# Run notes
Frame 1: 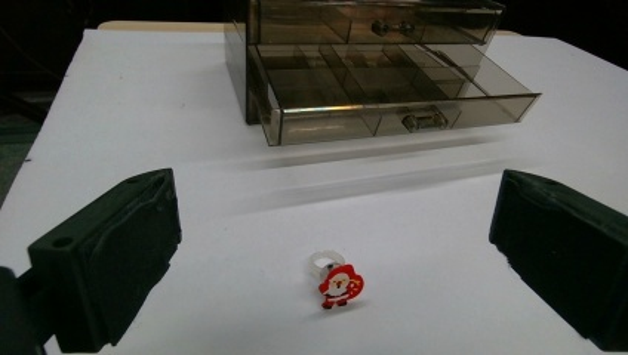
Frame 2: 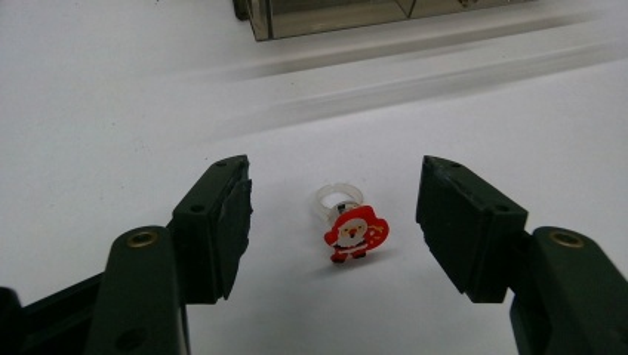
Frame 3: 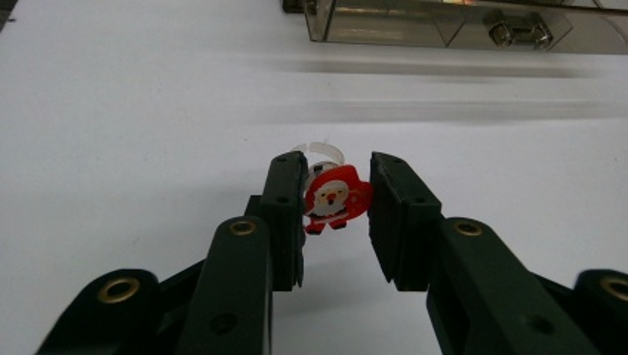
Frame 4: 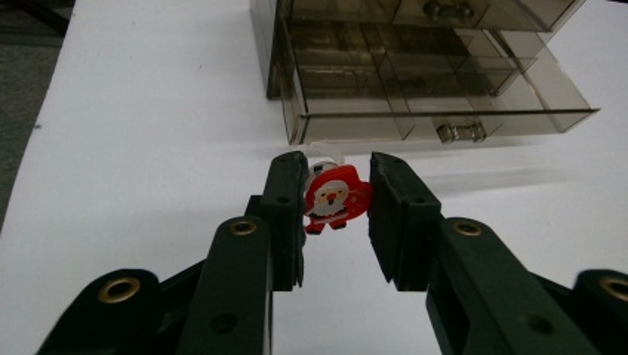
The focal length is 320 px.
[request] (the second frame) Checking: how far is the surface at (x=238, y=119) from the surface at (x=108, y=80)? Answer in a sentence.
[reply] The distance is about 8.2 centimetres.
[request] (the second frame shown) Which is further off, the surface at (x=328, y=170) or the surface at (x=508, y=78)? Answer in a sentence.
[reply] The surface at (x=508, y=78) is farther.
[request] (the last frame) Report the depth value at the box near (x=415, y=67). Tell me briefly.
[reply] Depth: 25.4 centimetres.
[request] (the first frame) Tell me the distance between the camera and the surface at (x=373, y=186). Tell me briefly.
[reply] 24.5 centimetres, roughly.
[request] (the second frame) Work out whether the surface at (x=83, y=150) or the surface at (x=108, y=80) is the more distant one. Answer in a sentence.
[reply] The more distant is the surface at (x=108, y=80).
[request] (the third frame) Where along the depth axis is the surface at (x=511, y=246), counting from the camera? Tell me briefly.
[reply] Approximately 16.0 centimetres.
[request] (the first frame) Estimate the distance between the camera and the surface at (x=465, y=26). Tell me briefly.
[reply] 28.2 centimetres or so.
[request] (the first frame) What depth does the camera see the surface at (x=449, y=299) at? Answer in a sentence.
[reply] The surface at (x=449, y=299) sits about 18.5 centimetres away.
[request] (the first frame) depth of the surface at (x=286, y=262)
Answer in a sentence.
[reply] That's 18.8 centimetres.
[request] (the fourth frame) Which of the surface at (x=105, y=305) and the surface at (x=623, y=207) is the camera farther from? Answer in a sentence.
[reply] The surface at (x=623, y=207) is further away.
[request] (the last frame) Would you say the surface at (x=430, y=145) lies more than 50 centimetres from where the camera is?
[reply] no
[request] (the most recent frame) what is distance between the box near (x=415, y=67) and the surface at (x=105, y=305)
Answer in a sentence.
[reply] That's roughly 25.5 centimetres.
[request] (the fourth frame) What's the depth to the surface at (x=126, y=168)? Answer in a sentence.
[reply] It's 20.4 centimetres away.
